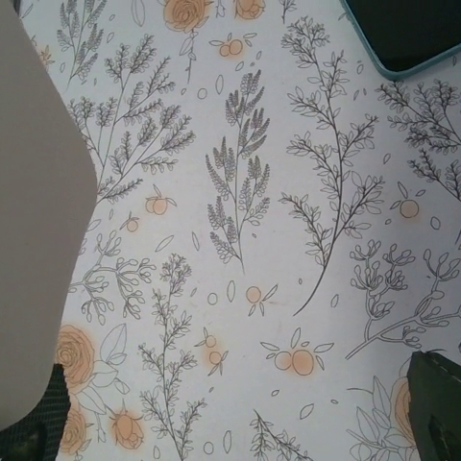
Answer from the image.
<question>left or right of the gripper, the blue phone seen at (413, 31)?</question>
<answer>right</answer>
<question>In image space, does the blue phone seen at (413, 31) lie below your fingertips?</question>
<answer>no</answer>
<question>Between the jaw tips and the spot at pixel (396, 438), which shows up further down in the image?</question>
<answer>the spot at pixel (396, 438)</answer>
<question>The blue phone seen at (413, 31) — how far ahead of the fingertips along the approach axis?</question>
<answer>157 mm</answer>
